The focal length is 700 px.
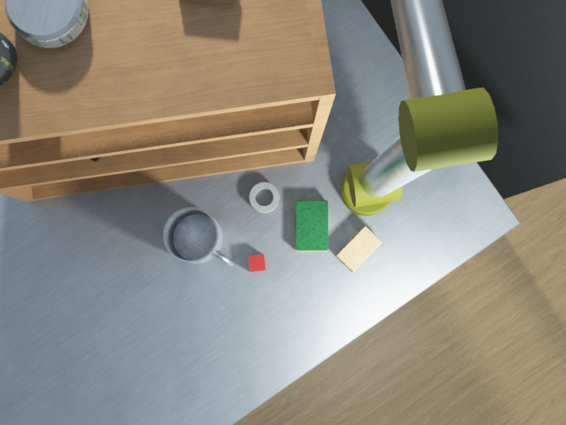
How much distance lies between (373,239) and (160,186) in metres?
0.384

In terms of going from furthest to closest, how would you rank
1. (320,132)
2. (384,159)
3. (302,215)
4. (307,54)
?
(302,215)
(320,132)
(384,159)
(307,54)

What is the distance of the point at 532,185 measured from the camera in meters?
1.675

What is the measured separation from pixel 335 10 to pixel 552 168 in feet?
2.023

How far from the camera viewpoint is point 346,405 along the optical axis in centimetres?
208.1

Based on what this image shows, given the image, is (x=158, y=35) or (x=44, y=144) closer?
(x=158, y=35)

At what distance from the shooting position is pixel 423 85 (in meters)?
0.671

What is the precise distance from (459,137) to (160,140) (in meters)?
0.439

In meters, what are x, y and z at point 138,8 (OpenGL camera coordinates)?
(-0.165, 0.232, -0.798)

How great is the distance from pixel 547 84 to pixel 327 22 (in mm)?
438

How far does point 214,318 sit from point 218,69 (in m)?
0.549

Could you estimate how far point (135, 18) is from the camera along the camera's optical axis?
797 mm

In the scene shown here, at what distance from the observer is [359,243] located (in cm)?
119.9

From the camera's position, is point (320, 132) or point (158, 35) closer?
point (158, 35)

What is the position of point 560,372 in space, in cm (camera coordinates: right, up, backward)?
(83.1, -47.8, -209.7)

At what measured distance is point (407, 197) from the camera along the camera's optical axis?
48.77 inches

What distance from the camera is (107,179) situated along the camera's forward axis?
3.999 feet

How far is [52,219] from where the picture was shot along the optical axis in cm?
122.9

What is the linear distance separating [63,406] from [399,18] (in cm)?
86.7

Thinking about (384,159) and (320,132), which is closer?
(384,159)

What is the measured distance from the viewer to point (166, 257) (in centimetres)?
122.5

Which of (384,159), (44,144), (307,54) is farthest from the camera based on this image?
(44,144)

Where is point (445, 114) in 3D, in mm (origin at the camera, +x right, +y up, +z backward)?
(147, 89, -633)
